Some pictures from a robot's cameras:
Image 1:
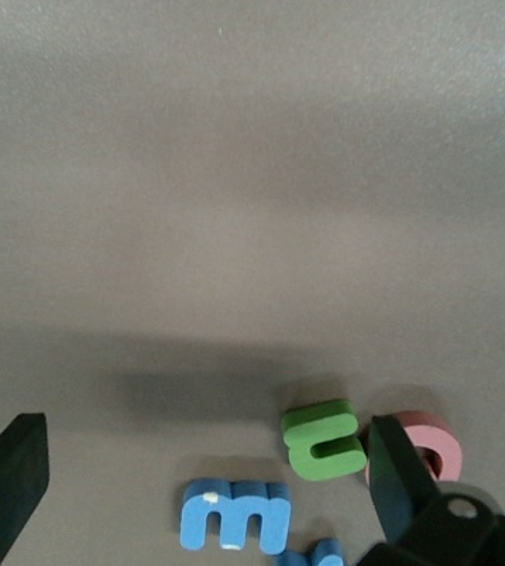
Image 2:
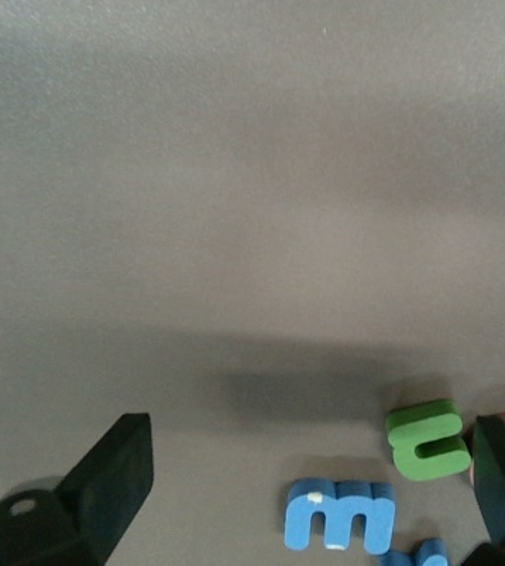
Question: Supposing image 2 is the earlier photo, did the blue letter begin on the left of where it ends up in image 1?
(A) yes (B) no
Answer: B

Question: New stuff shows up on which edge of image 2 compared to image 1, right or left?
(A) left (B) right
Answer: A

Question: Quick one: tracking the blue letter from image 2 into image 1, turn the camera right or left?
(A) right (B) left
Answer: B

